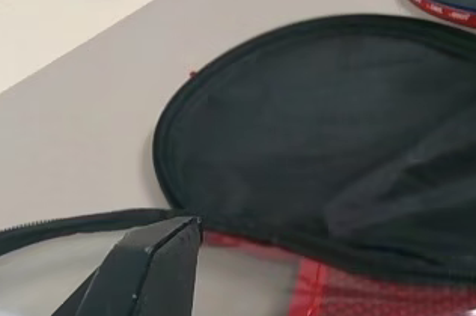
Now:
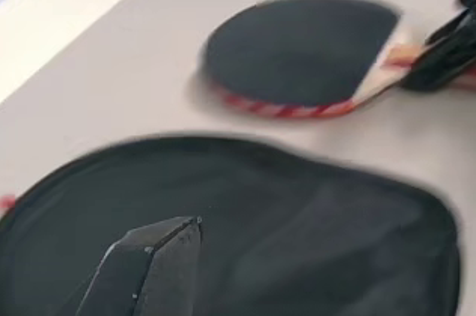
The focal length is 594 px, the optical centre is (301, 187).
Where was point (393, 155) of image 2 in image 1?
out of view
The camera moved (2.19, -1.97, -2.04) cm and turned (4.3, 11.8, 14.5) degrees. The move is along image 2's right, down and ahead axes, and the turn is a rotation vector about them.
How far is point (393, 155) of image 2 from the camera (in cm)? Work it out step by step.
In image 1: out of view, so can't triangulate
Depth ≈ 38.8 cm
